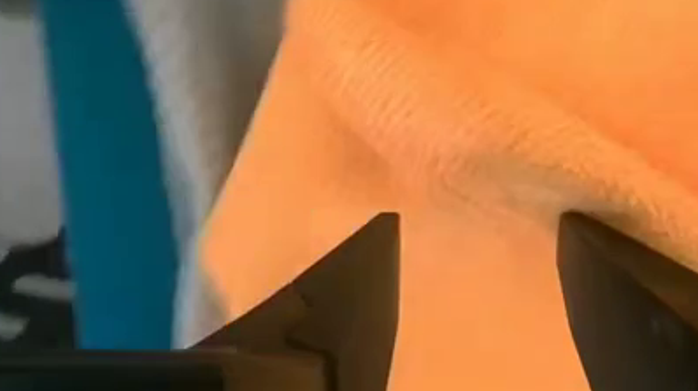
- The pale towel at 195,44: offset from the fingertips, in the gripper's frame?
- 6.7 centimetres left, 2.7 centimetres up, 4.4 centimetres forward.
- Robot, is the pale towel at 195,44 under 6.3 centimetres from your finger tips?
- No.
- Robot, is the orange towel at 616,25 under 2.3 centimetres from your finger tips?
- No.
